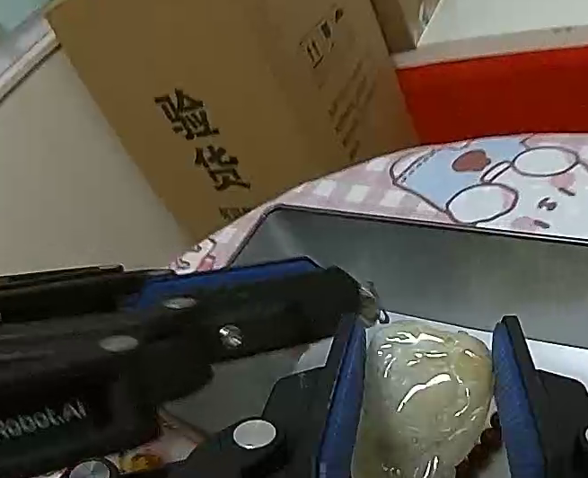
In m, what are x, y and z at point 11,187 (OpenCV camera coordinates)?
(-0.504, -0.077, 0.885)

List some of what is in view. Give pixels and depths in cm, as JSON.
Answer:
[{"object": "pale carved pendant", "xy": [425, 399], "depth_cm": 12.4}, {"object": "tin", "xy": [543, 276], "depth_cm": 16.5}]

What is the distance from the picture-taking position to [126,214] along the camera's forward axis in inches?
43.48

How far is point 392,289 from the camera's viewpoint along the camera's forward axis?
223 millimetres

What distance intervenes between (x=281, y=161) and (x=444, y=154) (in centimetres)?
61.8

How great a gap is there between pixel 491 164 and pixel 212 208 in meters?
0.86

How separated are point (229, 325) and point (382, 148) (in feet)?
3.01

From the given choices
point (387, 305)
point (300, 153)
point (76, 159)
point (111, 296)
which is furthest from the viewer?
point (76, 159)

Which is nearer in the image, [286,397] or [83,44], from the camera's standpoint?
[286,397]

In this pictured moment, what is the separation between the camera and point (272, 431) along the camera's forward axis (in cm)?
8.4

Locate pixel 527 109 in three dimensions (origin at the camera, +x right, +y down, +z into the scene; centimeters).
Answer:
(45.9, -25.9, 101.4)

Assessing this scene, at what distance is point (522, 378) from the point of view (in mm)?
93

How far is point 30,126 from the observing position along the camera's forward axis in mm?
906

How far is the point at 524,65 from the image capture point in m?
0.95

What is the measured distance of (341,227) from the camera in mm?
207

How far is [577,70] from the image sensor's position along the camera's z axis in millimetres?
901

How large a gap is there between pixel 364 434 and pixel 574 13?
3.550 ft

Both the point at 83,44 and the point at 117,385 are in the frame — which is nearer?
the point at 117,385
